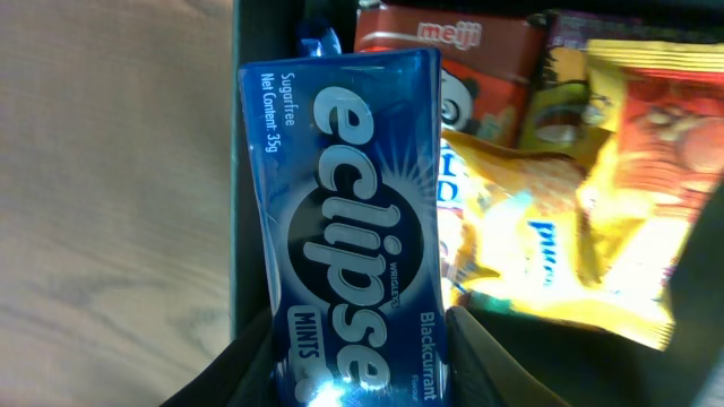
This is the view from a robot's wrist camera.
Input: Is the camera more than 20 inches away from the surface at [226, 153]? Format: JSON
Output: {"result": false}
Input: If I'm looking through this camera, how far away is the surface at [600, 52] (inches)? Format: JSON
Output: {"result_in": 5.4}
Input: What's the camera depth reading for the surface at [699, 110] (inches)? Format: JSON
Output: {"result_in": 5.1}
Input: How far back from the lens is the surface at [184, 382] (inches)? Format: JSON
Output: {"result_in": 11.5}
Input: Estimate how far from the lens the surface at [431, 147] is. (Unit: inches) Format: JSON
Output: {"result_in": 2.8}
Input: depth of the surface at [643, 325]
(Unit: inches) Format: JSON
Output: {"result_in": 6.1}
Input: Give me the depth of the surface at [88, 163]. (Unit: inches) Format: JSON
Output: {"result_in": 9.5}
Input: Measure how far the surface at [431, 147] and the surface at [643, 325] are from each other. (Unit: inches) Format: JSON
Output: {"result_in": 5.9}
